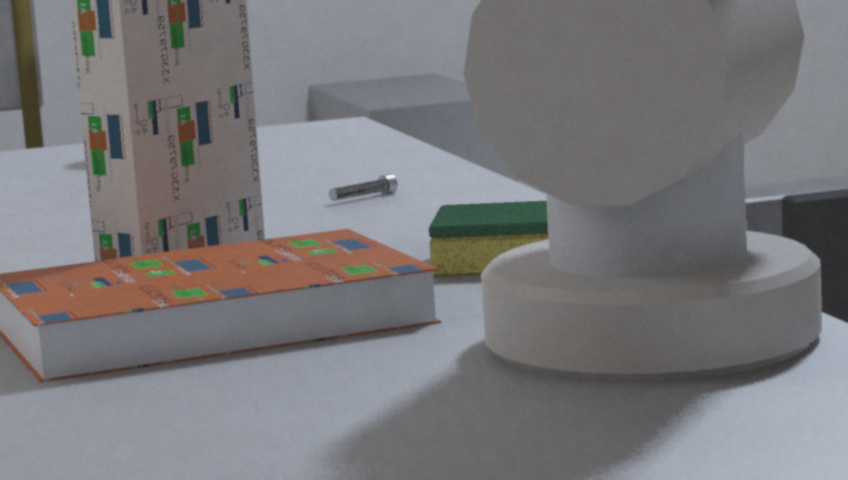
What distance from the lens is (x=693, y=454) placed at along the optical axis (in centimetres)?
67.1

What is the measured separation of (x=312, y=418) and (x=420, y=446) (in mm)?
60

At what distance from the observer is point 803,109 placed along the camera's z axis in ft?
16.956

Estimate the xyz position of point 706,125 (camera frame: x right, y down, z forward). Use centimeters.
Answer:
(10.5, -4.3, 74.4)

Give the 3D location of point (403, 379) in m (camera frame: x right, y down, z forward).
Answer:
(-0.008, 0.055, 0.793)

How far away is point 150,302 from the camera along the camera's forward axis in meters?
0.848

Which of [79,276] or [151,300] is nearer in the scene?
[151,300]

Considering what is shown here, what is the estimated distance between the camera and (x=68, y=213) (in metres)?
1.248

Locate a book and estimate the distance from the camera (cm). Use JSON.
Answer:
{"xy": [210, 302], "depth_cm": 84.7}

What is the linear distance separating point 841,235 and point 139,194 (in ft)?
4.789

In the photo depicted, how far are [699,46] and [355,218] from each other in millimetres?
453

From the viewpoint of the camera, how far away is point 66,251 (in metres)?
1.118

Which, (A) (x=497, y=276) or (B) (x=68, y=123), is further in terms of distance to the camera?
(B) (x=68, y=123)

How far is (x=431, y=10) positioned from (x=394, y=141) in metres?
3.398

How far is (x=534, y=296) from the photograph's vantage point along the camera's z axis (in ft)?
2.558

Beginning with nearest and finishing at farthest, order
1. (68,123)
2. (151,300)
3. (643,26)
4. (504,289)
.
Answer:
(643,26)
(504,289)
(151,300)
(68,123)

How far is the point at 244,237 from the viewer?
1.023 metres

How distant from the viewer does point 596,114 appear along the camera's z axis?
0.761m
